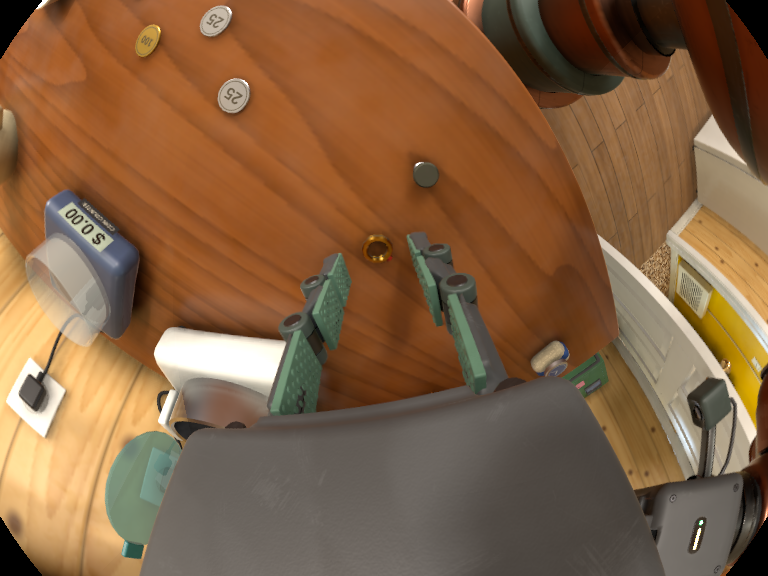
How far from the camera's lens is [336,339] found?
134 mm

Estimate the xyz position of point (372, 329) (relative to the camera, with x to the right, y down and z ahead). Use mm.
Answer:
(-11, 39, 254)

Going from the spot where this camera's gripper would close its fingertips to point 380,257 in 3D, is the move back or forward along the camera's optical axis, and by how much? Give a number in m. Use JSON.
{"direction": "forward", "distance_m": 0.032}

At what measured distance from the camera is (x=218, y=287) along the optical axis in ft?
0.694

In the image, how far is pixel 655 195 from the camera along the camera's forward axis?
3.302 ft

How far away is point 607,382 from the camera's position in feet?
3.918

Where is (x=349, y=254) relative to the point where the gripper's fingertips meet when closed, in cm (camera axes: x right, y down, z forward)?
(-2.3, -1.5, 3.3)

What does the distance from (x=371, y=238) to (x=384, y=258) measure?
19mm

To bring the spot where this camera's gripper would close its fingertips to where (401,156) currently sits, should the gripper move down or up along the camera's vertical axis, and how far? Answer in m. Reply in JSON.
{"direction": "up", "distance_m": 0.075}

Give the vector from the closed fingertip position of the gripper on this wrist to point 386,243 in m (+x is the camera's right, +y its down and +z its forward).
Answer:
(0.005, -0.022, 0.022)

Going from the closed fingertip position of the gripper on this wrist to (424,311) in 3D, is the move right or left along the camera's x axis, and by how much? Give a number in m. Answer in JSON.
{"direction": "right", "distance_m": 0.041}

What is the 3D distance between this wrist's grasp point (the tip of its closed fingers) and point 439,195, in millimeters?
70

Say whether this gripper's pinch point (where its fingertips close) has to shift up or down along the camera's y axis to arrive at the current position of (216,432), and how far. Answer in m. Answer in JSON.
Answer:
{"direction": "down", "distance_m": 0.044}

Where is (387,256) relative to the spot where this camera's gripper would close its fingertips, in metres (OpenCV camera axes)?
(0.006, -0.013, 0.029)

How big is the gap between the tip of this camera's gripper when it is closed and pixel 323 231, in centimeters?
5.4

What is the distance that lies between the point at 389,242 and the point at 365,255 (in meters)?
0.020

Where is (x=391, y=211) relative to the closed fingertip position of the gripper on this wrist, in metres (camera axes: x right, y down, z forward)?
(0.009, -0.044, 0.014)

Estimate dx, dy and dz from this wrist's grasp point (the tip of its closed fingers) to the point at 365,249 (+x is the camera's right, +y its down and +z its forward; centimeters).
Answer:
(-1.0, -1.8, 2.4)

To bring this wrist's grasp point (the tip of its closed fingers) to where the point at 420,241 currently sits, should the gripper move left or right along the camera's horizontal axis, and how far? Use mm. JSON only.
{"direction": "right", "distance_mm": 26}

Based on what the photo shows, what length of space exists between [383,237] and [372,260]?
20mm
